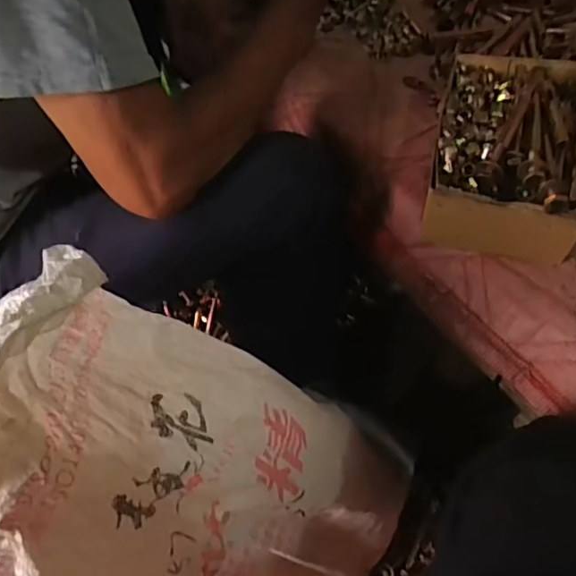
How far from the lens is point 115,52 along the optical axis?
0.40 m

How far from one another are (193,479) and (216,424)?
0.05m

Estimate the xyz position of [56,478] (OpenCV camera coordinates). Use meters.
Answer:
(-0.127, 0.104, 0.292)

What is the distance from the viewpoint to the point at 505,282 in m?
0.49

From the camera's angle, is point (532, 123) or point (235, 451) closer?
point (235, 451)

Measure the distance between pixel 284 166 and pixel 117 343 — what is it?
9.11 inches

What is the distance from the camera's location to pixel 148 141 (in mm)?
438

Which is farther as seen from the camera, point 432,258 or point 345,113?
point 345,113

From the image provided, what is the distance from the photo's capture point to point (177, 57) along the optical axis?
83.2 cm

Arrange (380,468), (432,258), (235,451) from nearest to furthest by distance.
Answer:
1. (235,451)
2. (432,258)
3. (380,468)

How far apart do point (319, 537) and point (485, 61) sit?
53.4 centimetres

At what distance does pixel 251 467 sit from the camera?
0.43 meters

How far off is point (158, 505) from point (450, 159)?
0.37m

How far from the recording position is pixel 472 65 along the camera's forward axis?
539mm

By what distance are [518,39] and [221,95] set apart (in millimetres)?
361

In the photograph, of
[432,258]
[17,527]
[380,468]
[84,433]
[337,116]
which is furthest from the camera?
[380,468]

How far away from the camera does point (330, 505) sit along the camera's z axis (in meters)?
0.56

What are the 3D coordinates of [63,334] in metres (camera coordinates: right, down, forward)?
(-0.144, 0.030, 0.346)

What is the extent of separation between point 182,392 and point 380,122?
37.5 centimetres

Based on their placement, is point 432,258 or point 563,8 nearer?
point 432,258

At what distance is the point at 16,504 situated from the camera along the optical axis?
27.7cm

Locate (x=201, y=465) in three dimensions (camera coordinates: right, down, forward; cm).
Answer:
(-6.1, 12.5, 37.7)

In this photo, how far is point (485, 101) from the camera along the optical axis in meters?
0.49
